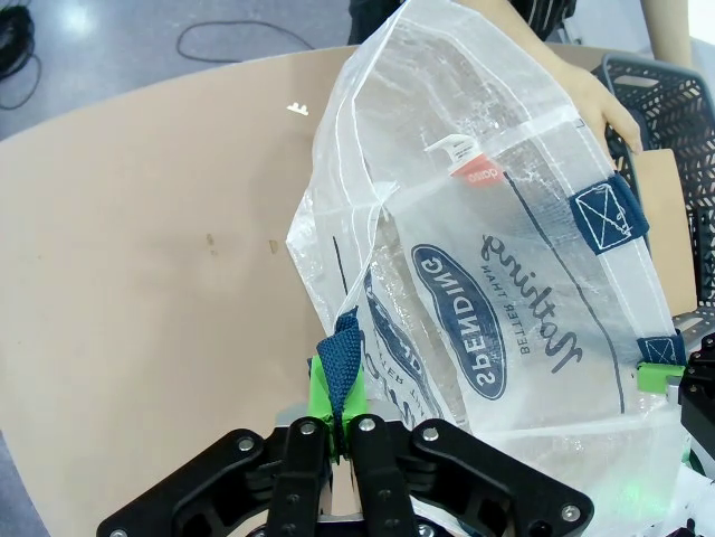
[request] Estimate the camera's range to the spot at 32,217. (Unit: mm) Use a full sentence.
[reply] From where the picture was taken, the spot at 32,217 is about 323 mm away.
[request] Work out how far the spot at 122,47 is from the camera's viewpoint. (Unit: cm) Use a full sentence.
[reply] The distance from the camera to the spot at 122,47 is 114.3 cm.
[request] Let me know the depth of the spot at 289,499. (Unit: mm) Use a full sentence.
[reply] Looking through the camera, the spot at 289,499 is about 76 mm away.
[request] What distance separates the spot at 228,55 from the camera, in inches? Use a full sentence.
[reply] The z-distance from the camera to the spot at 228,55 is 47.4 in.
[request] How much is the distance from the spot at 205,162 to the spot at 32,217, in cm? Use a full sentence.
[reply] The spot at 32,217 lies at a distance from the spot at 205,162 of about 20.2 cm.
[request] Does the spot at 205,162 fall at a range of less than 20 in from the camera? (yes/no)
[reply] Yes.
